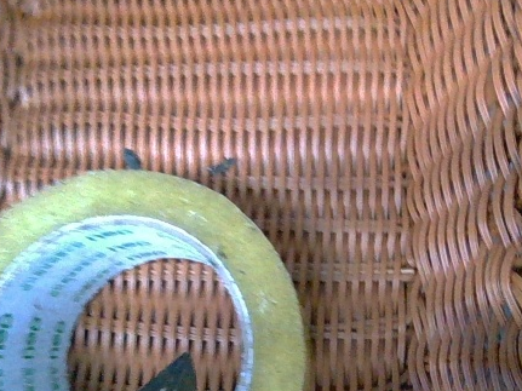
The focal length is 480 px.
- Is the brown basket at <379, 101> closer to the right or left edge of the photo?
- Right.
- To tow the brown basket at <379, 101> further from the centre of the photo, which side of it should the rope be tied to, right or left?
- Right.
